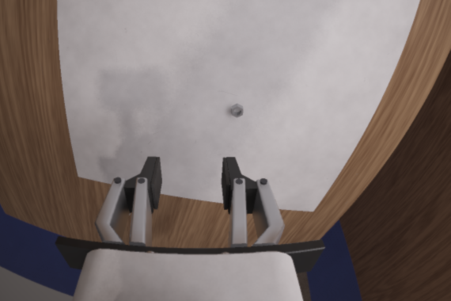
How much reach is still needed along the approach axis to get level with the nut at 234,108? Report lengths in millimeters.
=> 107 millimeters
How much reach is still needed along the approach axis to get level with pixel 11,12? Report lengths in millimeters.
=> 120 millimeters
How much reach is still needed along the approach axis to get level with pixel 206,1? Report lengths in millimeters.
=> 104 millimeters
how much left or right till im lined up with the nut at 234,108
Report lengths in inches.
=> Right by 1.7 inches
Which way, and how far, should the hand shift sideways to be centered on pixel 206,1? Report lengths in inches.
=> Right by 0.5 inches
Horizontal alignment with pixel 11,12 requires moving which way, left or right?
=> Left
